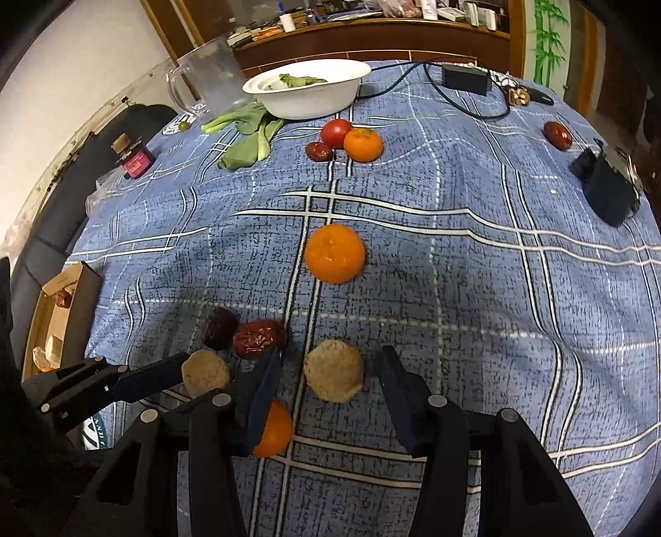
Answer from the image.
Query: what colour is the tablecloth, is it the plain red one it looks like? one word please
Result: blue
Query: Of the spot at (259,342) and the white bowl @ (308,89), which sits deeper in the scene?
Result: The white bowl @ (308,89).
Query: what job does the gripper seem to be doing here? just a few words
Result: picking up food items from a table
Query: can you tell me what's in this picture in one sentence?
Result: a black gripper reaches over a table with a blue patterned cloth, where small orange fruits, wrinkled dark red fruits, round beige pieces, leafy greens and a white bowl are laid out.
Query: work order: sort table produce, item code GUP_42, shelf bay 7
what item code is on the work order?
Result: it's GUP_42
